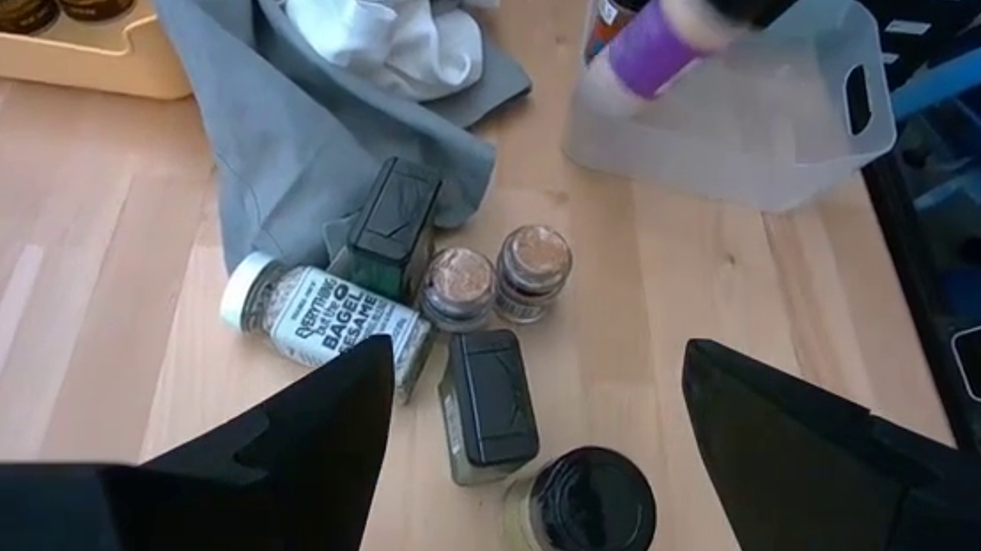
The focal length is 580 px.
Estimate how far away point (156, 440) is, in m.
0.297
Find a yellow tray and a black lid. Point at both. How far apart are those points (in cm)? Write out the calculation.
Yellow tray: at (115, 57), depth: about 34.0 cm
Black lid: at (592, 489), depth: about 20.9 cm
Gap across the image: about 33.0 cm
Depth gap = 34.0 - 20.9 = 13.1 cm
Distance = sqrt(gap across the image^2 + depth gap^2) = sqrt(33.0^2 + 13.1^2) = 35.5 cm
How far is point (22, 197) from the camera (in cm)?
34.7
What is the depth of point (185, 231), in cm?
35.0
